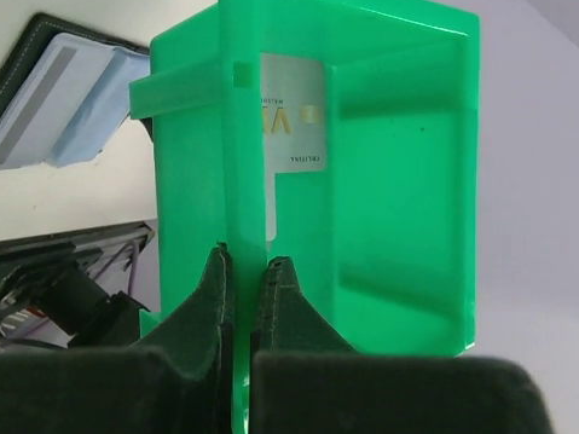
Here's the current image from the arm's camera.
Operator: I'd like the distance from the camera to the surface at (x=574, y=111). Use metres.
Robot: That's 0.813 m.
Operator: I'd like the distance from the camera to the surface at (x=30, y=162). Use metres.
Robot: 0.306 m, roughly.
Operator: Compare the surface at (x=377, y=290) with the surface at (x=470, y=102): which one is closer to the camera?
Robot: Going with the surface at (x=470, y=102).
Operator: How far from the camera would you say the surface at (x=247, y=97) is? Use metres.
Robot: About 0.124 m from the camera.
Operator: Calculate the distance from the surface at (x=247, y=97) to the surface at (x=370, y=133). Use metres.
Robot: approx 0.114 m
